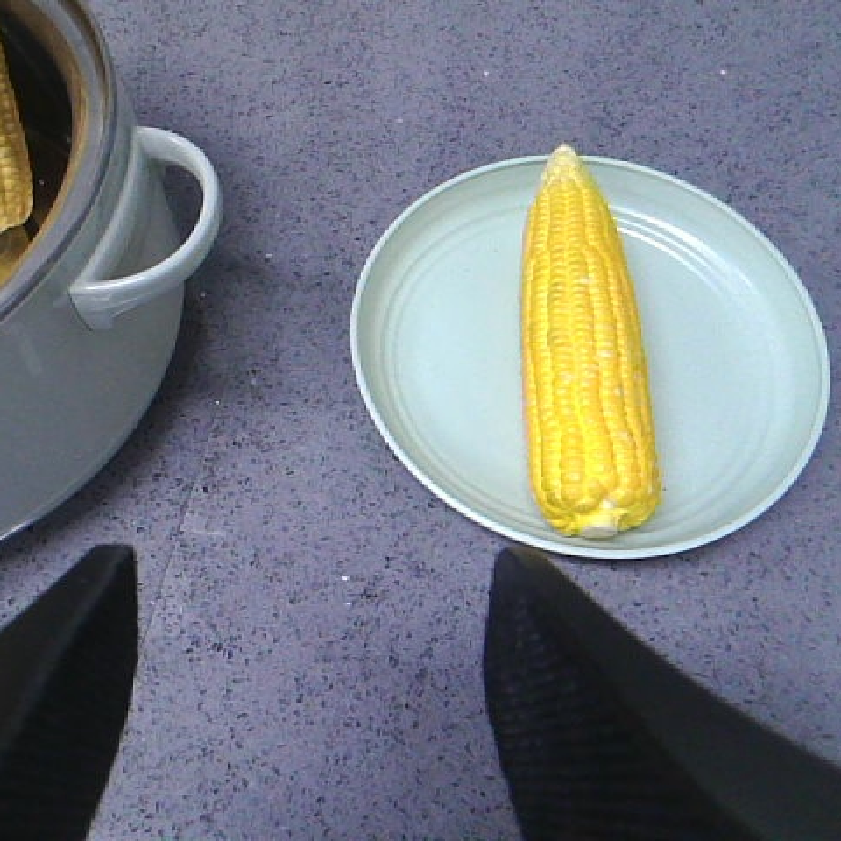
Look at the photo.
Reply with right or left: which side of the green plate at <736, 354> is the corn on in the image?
left
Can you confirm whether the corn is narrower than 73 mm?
Yes
